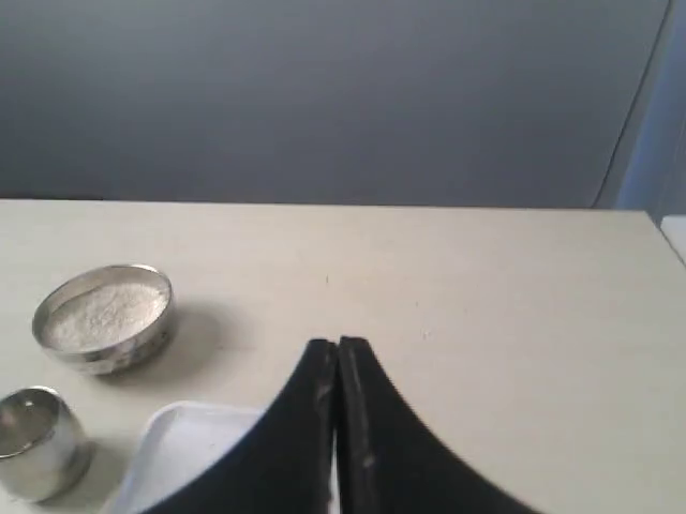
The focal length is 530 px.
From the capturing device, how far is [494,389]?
1.716ft

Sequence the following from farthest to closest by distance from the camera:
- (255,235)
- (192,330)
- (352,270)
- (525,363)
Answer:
(255,235)
(352,270)
(192,330)
(525,363)

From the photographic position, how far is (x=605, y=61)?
3.037 feet

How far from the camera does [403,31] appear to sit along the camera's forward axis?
91.7 cm

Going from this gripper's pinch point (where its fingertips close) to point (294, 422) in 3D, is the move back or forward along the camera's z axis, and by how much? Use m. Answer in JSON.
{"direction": "back", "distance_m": 0.039}

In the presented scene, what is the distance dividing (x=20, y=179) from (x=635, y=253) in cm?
117.2

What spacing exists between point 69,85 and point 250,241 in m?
0.559

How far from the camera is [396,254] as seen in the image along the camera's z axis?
71.2 centimetres

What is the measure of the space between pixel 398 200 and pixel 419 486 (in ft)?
3.453

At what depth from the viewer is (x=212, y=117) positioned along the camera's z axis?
1.026m

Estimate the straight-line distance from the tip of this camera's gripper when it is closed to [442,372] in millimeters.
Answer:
450

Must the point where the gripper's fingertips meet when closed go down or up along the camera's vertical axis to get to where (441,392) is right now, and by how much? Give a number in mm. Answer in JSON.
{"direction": "down", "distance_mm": 124}

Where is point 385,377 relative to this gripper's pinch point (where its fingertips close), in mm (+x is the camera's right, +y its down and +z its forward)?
(9, -6, -23)

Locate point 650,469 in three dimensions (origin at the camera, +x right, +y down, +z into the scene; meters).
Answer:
(0.259, 0.198, 0.447)

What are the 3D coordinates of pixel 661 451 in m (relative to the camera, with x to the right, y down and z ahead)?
(0.276, 0.187, 0.459)

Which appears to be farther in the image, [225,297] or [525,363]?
[225,297]

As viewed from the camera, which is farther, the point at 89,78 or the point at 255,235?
the point at 89,78

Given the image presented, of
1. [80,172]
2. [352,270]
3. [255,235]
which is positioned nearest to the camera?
[352,270]

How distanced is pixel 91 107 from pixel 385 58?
0.580m

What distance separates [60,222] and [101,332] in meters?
0.330

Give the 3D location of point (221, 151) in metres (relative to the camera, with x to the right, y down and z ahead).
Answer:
(-0.243, -0.168, 1.067)

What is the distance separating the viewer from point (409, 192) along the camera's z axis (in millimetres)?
1091

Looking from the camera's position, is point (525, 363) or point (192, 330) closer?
point (525, 363)

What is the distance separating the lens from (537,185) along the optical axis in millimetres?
1070

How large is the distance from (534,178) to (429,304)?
1.811ft

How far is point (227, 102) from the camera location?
100.6cm

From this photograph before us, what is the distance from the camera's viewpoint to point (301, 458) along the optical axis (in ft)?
0.233
